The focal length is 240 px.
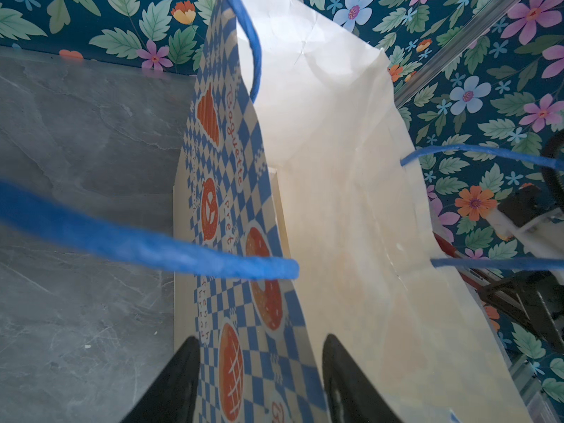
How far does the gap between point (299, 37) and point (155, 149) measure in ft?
0.949

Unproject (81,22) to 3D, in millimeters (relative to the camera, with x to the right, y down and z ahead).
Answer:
(-315, -278, 347)

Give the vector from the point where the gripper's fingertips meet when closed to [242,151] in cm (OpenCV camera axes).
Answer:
(-1.1, -7.8, 1.6)

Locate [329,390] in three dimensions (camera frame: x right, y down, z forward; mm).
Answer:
(16, 57, 81)

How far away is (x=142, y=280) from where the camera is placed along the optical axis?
0.973 ft

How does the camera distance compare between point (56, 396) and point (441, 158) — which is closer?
point (56, 396)

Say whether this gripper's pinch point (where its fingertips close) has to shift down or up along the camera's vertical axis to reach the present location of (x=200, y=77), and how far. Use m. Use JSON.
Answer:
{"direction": "up", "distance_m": 0.149}

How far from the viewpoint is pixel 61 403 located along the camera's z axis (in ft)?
0.730

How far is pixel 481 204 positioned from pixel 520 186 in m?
0.083

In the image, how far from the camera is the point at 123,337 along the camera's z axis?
10.47 inches

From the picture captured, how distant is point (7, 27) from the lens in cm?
31.8

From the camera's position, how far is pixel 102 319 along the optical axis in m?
0.263

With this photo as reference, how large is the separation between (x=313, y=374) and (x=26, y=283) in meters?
0.344

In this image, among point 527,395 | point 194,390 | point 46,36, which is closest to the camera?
point 194,390

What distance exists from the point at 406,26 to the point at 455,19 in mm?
135

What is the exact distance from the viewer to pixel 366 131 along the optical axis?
0.213m

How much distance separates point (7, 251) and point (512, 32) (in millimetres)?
1001

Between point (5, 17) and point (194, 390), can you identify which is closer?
point (194, 390)

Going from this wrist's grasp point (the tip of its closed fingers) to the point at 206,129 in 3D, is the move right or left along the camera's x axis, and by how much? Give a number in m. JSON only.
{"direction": "left", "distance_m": 0.048}

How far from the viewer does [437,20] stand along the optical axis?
0.585 meters

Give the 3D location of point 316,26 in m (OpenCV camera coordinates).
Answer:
(0.026, -0.134, 0.185)

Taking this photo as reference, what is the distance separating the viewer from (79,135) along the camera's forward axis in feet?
1.066

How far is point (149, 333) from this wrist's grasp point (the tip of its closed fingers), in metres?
0.259

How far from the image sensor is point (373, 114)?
0.205m

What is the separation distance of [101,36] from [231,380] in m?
0.516

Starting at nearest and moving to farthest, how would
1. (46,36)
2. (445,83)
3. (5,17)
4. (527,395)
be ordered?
1. (5,17)
2. (46,36)
3. (527,395)
4. (445,83)

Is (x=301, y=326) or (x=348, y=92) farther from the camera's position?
(x=348, y=92)
